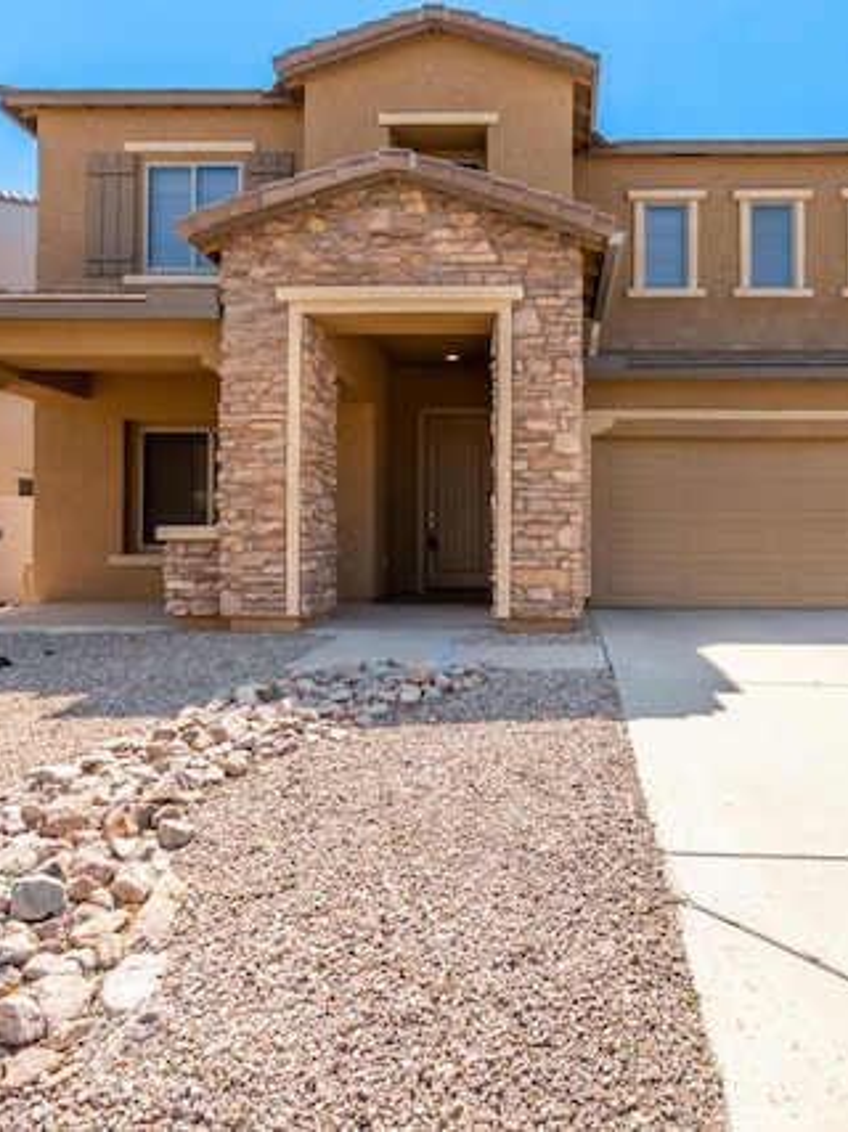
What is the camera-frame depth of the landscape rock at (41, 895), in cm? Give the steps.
Opposite edges: (9, 898), (68, 898)
Real size across the view ≈ 18.3 cm
Apparent size = 68 - 9 = 59 px
Focal length ≈ 850 px
Distance from the camera = focal length * real size / apparent size = 850 * 18.3 / 59 = 263.6 cm
